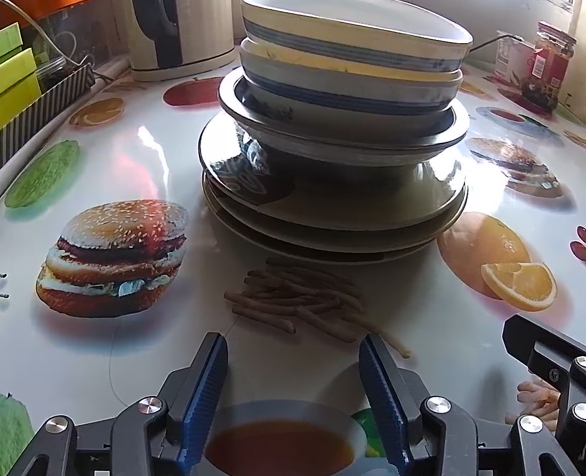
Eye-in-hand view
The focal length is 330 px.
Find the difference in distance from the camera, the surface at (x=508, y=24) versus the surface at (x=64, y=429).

397 millimeters

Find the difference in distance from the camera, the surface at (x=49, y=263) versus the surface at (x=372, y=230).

28 millimeters

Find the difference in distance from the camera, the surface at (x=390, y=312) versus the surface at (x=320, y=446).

38 millimeters

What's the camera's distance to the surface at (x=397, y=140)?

126 millimeters

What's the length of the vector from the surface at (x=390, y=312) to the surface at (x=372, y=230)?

39 millimeters

